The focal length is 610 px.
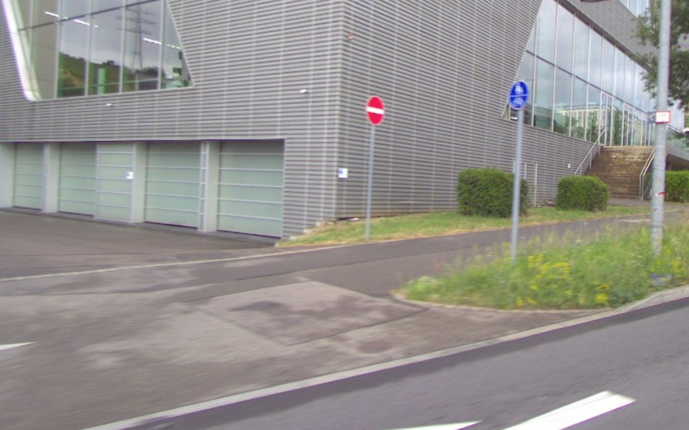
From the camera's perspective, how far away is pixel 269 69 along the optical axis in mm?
18834

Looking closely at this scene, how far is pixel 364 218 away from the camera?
58.9ft

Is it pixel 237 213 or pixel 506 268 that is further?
pixel 237 213

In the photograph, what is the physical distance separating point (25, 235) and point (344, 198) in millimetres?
8056

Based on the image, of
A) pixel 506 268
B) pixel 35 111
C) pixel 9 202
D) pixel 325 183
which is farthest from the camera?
pixel 9 202

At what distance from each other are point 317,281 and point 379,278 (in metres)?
0.88

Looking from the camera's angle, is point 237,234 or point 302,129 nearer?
point 302,129

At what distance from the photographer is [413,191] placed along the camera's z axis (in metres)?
19.9

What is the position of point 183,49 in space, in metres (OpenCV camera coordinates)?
(-5.37, -5.40, 21.31)

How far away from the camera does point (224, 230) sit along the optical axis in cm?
2121

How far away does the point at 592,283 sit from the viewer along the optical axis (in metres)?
7.98

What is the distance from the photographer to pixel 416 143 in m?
20.0

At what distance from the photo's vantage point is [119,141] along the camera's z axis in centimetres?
2439

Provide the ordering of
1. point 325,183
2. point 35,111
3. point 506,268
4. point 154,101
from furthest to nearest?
point 35,111
point 154,101
point 325,183
point 506,268

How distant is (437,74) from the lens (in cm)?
2068

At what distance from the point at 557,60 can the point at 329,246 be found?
22.3m

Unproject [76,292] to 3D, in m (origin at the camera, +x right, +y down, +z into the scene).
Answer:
(-3.10, 0.86, 7.67)

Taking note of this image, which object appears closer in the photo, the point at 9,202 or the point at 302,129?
the point at 302,129

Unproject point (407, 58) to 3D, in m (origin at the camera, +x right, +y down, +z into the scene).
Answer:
(2.02, -4.81, 19.36)

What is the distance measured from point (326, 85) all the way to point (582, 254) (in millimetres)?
10030

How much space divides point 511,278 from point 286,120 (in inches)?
459

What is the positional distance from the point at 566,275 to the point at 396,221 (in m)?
8.62

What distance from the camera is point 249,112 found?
63.7ft
